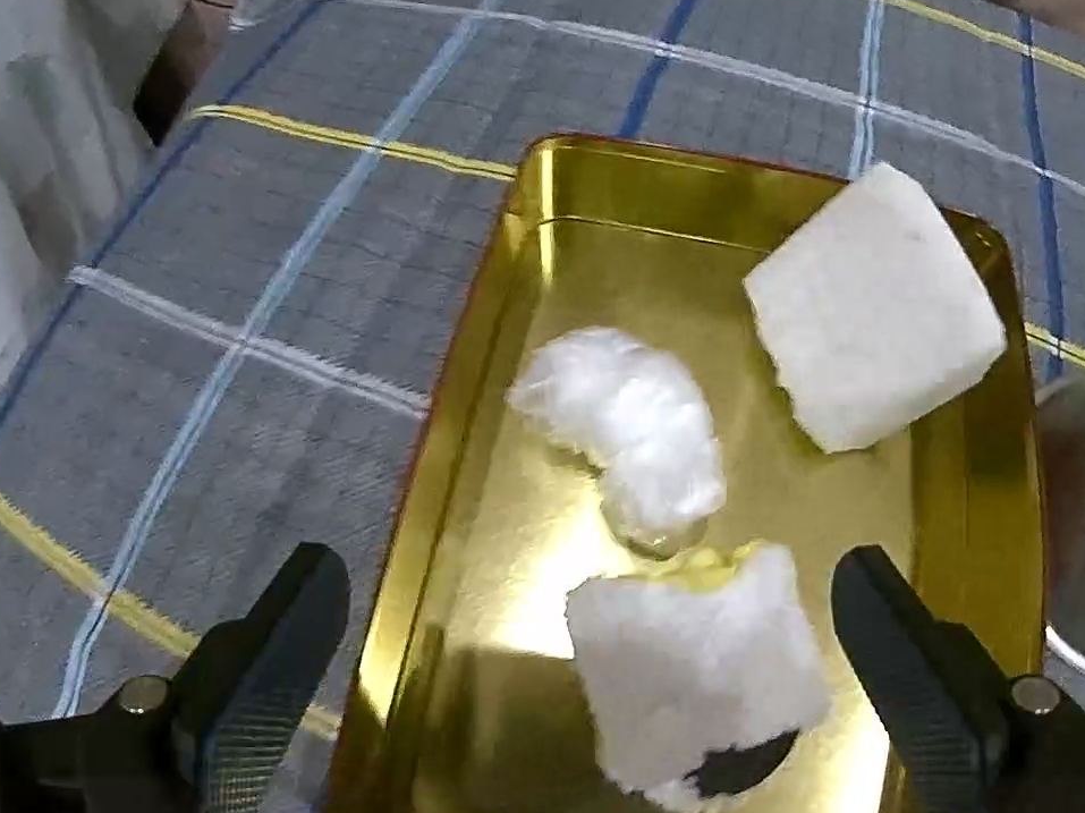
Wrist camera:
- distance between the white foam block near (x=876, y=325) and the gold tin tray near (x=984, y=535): 7.7 cm
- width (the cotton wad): 3.9 cm
